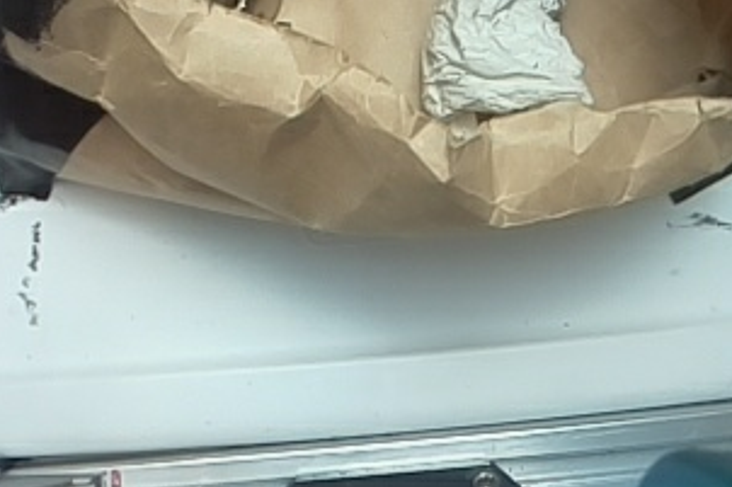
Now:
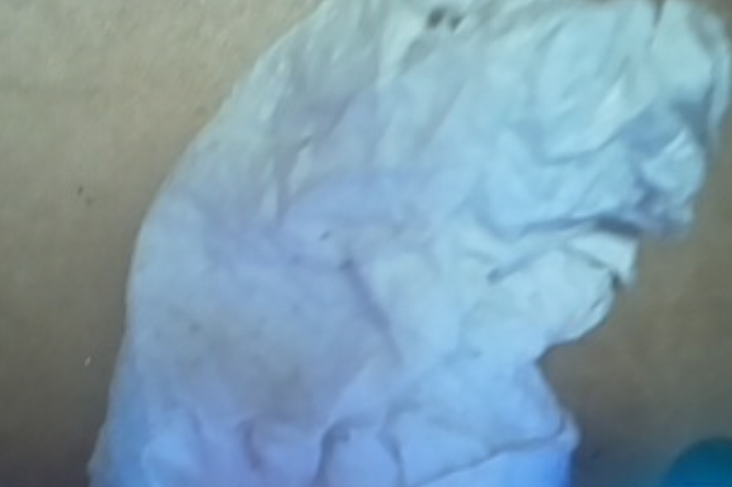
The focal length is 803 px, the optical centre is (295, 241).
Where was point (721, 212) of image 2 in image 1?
[606, 8]
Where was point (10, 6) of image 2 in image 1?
out of view
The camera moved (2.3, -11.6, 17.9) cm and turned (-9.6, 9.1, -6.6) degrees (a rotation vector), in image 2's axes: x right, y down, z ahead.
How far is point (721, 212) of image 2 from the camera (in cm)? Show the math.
Same point in image 1: (606, 8)
Lens distortion: too large to triangulate
Depth by eye ~ 10.0 cm
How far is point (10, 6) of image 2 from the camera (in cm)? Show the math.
Same point in image 1: out of view, so can't triangulate
Depth by eye ~ 9.0 cm
